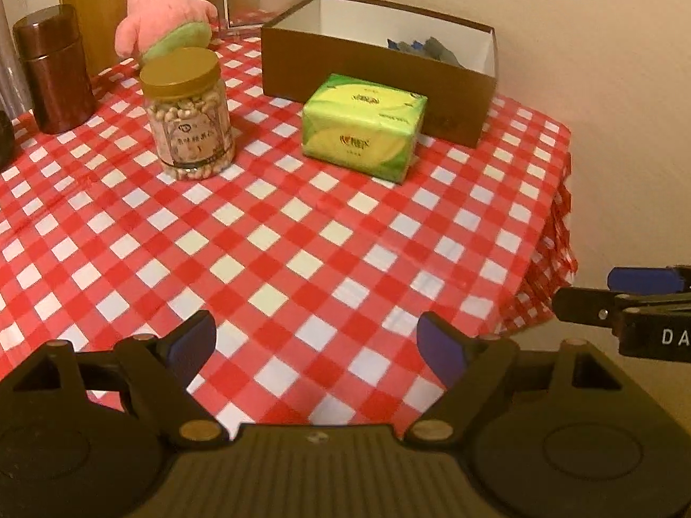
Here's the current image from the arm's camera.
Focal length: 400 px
If the brown canister tows the nut jar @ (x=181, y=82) behind it, which way is the pair heading in the image, left or right?
A. left
B. right
A.
Hit the brown canister sideways toward the farthest side edge of the frame. Which way is that, left or right?
A. right
B. left
A.
Does the nut jar appear somewhere other than right of the photo's centre?
A. no
B. yes
B.
Which of the nut jar or the plush could a straight wire from the camera reach only using the longer length?
A. the plush
B. the nut jar
A.
Is it false that the plush is closer to the camera than the nut jar?
A. no
B. yes
B.
